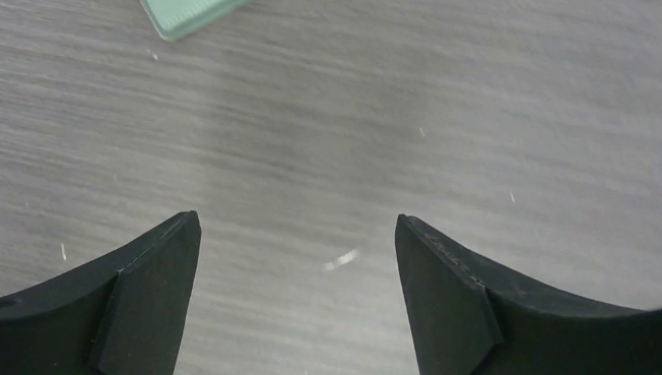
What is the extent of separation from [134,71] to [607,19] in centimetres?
29.3

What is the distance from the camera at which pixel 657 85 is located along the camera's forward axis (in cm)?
27.2

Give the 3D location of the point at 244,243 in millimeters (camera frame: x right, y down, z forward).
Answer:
(-57, 36, 284)

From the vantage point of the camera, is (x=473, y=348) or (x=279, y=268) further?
(x=279, y=268)

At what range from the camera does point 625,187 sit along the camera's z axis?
0.28 m

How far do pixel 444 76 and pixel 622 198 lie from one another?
133 millimetres

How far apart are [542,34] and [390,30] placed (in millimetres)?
91

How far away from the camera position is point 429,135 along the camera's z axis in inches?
10.85

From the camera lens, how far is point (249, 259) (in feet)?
0.93

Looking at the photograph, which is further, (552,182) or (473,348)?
(552,182)

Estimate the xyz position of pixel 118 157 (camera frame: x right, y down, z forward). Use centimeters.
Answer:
(-14.0, -2.0, 27.8)

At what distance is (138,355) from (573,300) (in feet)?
0.29

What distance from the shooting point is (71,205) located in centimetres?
28.2

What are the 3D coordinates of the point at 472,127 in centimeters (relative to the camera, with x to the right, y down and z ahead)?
(8.7, -3.7, 27.5)

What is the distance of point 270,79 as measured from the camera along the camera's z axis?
0.895ft

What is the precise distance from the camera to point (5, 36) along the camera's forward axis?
271 mm

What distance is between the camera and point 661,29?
268 mm

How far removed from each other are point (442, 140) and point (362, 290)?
10.7 centimetres

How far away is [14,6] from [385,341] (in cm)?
32.7

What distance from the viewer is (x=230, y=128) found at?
10.86 inches
